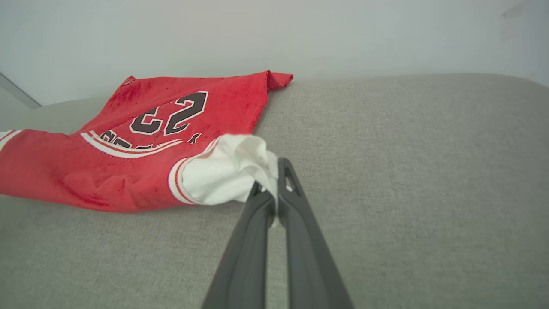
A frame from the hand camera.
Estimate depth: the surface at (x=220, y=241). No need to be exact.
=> About 19 centimeters from the camera.
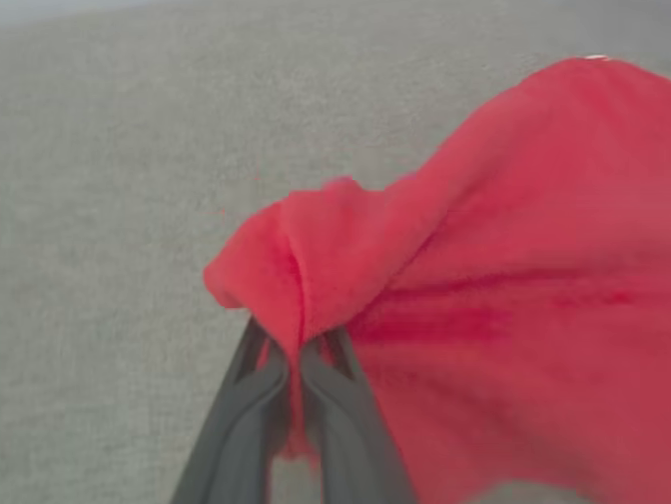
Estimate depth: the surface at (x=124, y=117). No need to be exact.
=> About 29 centimeters from the camera.
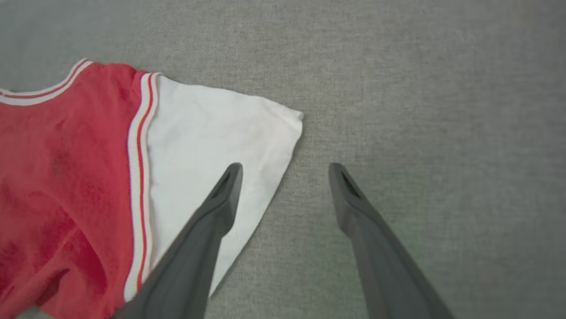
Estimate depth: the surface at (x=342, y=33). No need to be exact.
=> About 15 centimeters from the camera.
